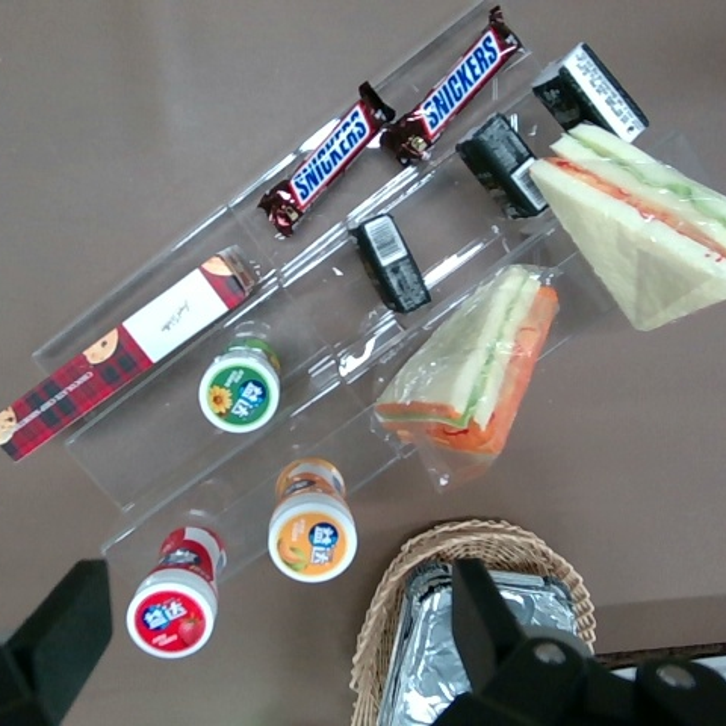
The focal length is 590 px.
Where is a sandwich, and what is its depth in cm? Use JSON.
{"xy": [673, 248], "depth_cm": 32.2}
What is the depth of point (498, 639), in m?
0.10
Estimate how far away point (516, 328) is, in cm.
36.8
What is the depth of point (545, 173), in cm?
38.0
